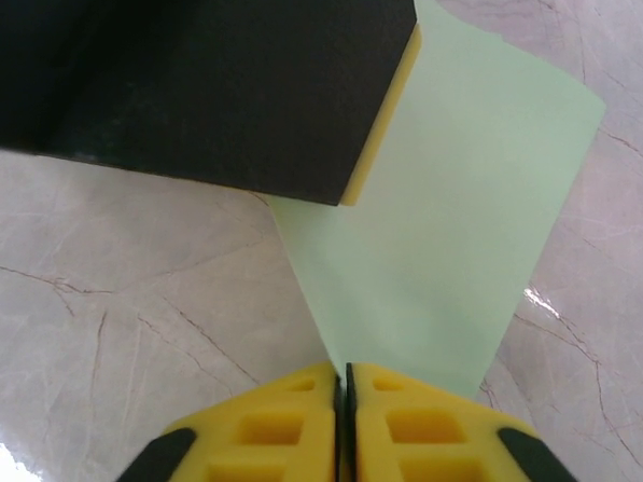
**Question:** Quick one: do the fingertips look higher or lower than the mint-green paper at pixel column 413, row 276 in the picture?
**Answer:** lower

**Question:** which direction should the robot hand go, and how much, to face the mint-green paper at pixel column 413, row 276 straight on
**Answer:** 20 millimetres to the right, then 4 millimetres up

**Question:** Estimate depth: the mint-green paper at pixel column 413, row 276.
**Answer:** 125 millimetres

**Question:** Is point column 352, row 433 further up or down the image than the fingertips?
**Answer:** down

